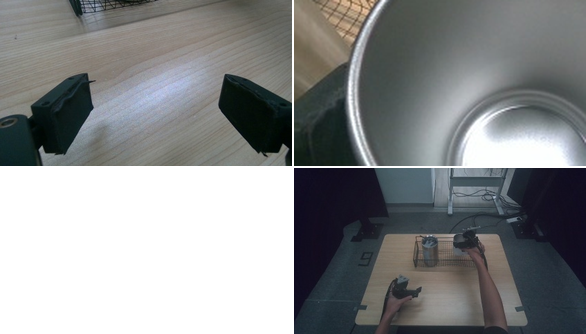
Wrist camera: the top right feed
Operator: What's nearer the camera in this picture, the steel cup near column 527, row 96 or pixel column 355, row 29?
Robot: Should be the steel cup near column 527, row 96.
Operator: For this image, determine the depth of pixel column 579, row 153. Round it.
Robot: Depth: 0.10 meters.
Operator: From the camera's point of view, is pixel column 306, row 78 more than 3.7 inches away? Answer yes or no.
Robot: Yes.
